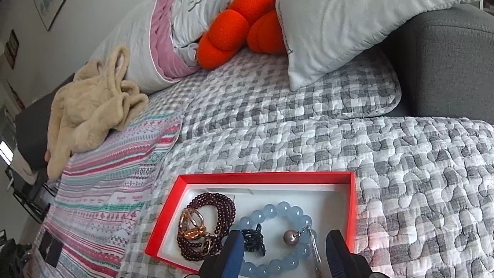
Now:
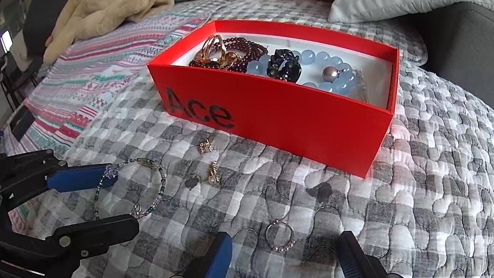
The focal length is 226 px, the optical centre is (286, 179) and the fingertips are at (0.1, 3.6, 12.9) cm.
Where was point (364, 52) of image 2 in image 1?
[321, 183]
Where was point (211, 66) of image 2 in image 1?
[194, 247]
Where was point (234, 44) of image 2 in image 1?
[206, 199]
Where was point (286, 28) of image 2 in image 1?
[243, 176]
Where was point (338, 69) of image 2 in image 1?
[297, 229]
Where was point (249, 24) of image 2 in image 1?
[210, 176]
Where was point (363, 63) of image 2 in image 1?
[322, 196]
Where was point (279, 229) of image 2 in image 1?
out of view
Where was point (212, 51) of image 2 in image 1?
[191, 214]
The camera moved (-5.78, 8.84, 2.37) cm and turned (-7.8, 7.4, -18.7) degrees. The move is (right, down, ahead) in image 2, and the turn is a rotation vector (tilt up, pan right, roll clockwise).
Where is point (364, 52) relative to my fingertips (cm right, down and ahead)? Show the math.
In image 1: (321, 183)
Lens distortion: too large to triangulate
Depth by eye ≈ 15.6 cm
Right of the camera ≈ 6.4 cm
Down from the camera ≈ -10.4 cm
From the fingertips = (right, down, depth) − fingertips = (6.4, -10.4, 15.6) − (0.1, 3.6, 12.9) = (6.3, -14.0, 2.7) cm
Between the fingers? no
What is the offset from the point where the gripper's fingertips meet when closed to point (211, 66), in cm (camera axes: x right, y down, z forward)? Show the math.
In image 1: (194, 247)
Lens distortion: too large to triangulate
Depth by eye ≈ 15.4 cm
Right of the camera ≈ -5.8 cm
Down from the camera ≈ -8.8 cm
From the fingertips = (right, down, depth) − fingertips = (-5.8, -8.8, 15.4) − (0.1, 3.6, 12.9) = (-5.9, -12.4, 2.5) cm
Between the fingers? no
